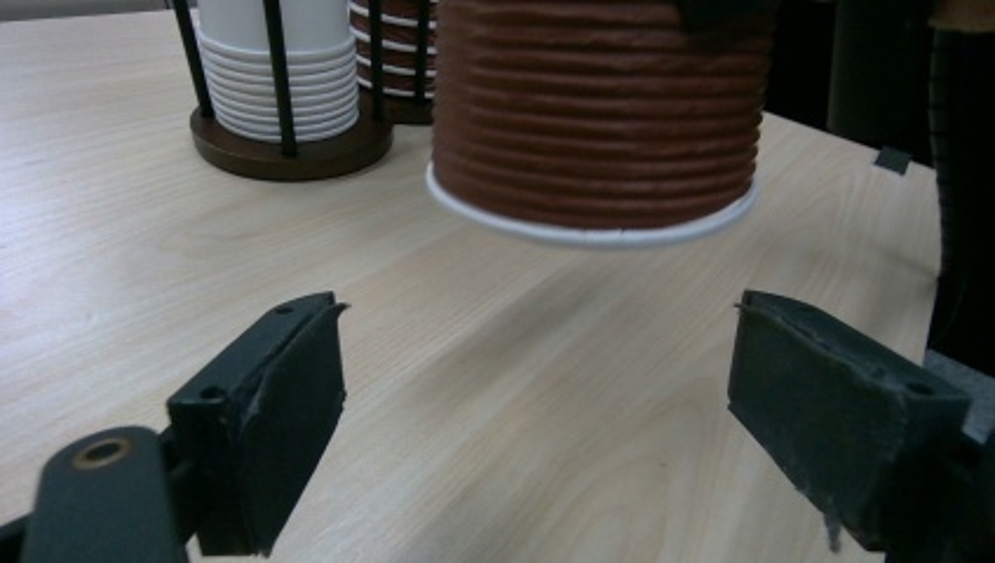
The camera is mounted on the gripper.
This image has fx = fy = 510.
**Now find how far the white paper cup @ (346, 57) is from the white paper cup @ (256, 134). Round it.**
Close to 6 centimeters.

